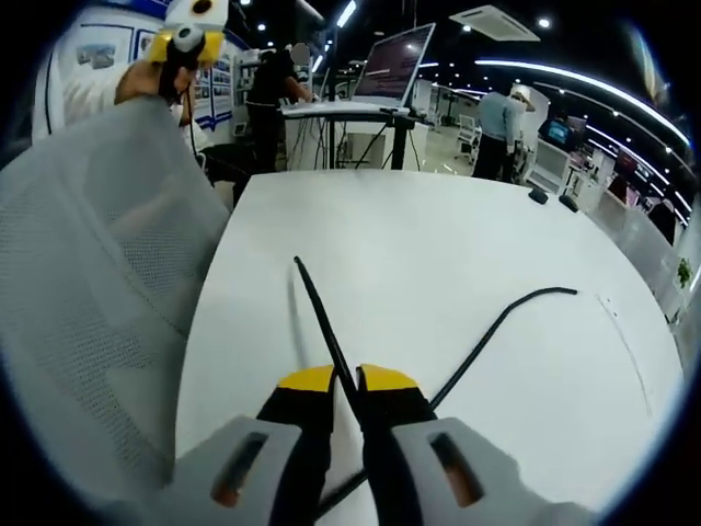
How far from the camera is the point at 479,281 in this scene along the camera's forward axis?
0.776 feet

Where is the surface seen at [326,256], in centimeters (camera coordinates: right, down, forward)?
(-2.6, -0.7, 25.4)

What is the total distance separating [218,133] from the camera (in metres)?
2.644

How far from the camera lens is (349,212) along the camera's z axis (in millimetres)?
336

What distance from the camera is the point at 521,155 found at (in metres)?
2.356

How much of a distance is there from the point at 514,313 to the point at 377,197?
28.0 cm

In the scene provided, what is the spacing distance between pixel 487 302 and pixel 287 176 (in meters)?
0.425

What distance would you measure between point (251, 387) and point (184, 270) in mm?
161

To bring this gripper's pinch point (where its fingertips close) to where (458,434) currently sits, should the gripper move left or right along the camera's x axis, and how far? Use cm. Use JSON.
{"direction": "right", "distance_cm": 2.9}

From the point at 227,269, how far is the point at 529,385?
0.325m

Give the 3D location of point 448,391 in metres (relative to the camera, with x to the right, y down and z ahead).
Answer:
(0.072, 0.094, 0.140)

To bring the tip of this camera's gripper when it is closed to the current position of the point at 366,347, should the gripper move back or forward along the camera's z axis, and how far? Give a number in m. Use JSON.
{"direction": "forward", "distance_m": 0.047}

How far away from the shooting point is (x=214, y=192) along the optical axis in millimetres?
301

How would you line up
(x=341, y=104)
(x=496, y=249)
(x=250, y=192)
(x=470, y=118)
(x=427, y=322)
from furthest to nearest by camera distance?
1. (x=470, y=118)
2. (x=341, y=104)
3. (x=250, y=192)
4. (x=496, y=249)
5. (x=427, y=322)

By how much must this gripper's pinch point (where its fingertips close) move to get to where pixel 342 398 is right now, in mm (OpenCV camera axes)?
(-10, 30, 13)

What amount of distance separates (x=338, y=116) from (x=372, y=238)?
0.279 m

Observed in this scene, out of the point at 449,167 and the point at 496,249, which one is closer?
the point at 496,249

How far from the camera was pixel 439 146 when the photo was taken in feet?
13.923

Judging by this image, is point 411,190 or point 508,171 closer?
point 411,190

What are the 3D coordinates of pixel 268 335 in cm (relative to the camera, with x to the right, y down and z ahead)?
(-6.7, 5.9, 17.4)

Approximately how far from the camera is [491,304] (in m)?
0.210

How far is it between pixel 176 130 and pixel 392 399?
1.297 ft

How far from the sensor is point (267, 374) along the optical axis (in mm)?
148

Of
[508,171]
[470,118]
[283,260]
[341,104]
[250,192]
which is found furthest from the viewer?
[470,118]

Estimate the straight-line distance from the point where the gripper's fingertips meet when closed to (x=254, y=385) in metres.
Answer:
0.079

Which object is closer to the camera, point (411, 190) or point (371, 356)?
point (371, 356)

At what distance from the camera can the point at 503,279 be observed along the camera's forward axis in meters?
0.241
